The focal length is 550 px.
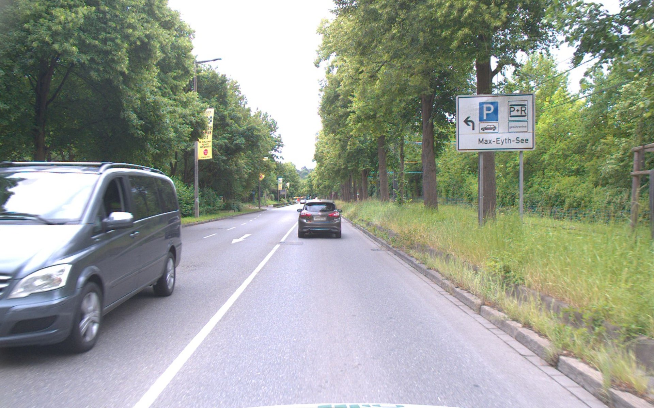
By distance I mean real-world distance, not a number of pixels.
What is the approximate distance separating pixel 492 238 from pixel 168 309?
5223mm

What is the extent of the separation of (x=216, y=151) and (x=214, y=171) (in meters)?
14.5

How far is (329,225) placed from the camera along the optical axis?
21329 millimetres

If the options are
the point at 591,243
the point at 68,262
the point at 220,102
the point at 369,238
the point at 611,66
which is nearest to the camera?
the point at 68,262

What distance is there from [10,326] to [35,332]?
40cm

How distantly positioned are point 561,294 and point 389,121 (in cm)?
2760

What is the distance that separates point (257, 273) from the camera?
11.4m

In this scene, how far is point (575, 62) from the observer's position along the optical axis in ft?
26.4

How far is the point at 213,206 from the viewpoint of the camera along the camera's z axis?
52123 millimetres

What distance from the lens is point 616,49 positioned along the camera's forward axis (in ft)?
24.9

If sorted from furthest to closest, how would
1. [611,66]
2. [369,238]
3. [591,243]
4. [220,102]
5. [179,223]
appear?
[220,102] > [369,238] > [179,223] > [611,66] > [591,243]

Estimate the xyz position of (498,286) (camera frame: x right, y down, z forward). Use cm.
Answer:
(226, 111, 749)

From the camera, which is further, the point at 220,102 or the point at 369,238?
the point at 220,102

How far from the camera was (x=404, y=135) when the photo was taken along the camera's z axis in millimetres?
29210

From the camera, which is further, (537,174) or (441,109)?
(537,174)

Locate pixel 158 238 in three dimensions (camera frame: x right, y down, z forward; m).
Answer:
(-2.51, 0.52, 7.95)

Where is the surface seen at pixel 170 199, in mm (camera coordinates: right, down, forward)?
(-2659, -19, 9054)

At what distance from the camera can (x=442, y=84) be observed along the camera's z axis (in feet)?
72.0

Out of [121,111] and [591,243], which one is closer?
[591,243]

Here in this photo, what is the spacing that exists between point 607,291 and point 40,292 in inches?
225

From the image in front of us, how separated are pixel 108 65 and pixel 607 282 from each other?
671 inches

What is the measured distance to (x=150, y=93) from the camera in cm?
2310

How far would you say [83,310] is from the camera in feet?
19.0
